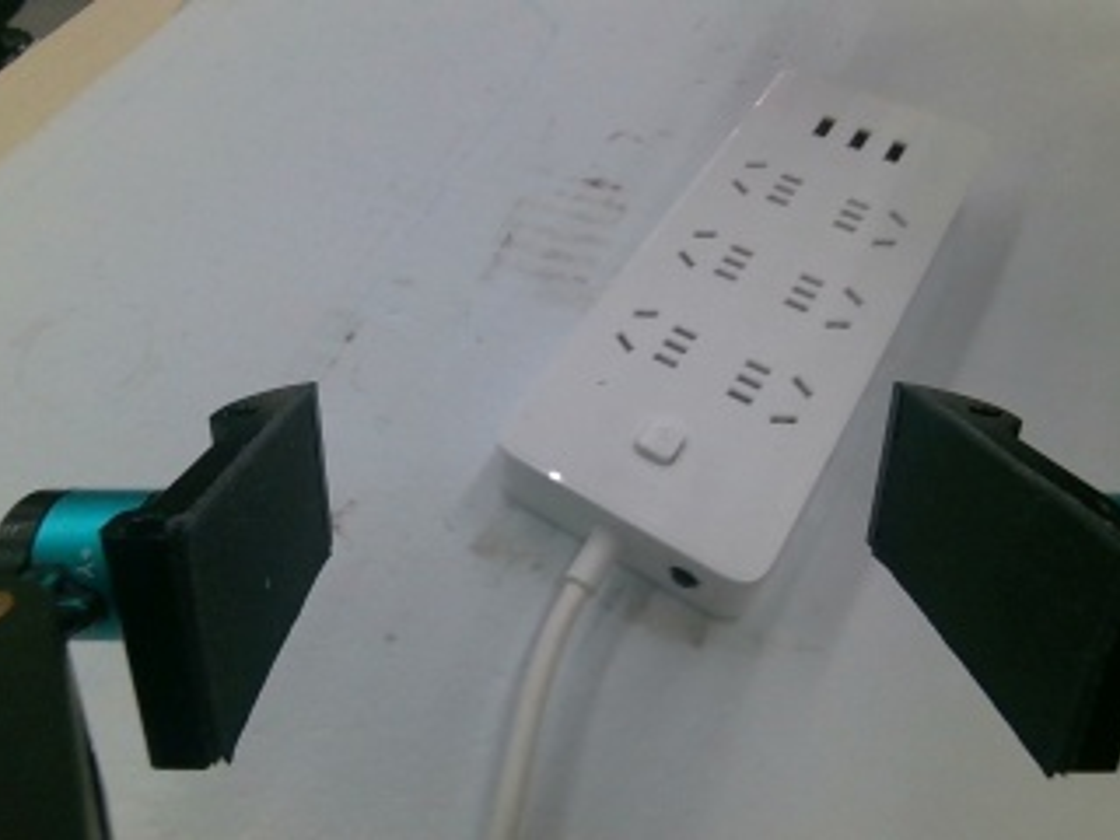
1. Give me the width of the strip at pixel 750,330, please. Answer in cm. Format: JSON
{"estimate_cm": 8.5}
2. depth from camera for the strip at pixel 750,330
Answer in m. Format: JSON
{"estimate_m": 0.242}
